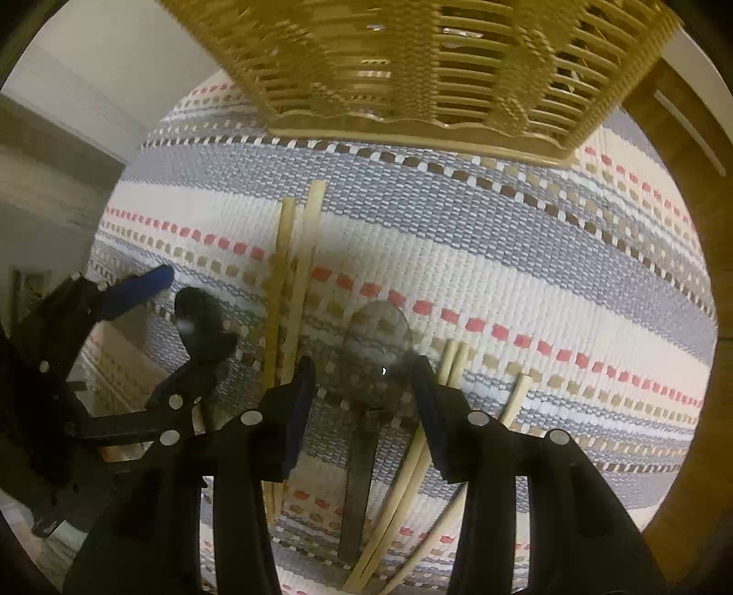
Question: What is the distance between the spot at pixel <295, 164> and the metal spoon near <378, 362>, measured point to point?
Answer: Approximately 103 millimetres.

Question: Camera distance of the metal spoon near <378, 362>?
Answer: Approximately 117 millimetres.

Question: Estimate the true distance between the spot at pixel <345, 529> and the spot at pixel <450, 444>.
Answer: Approximately 95 millimetres.

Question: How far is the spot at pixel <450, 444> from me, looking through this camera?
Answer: Approximately 70 millimetres.

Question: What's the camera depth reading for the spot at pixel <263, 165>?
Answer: Approximately 131 millimetres.

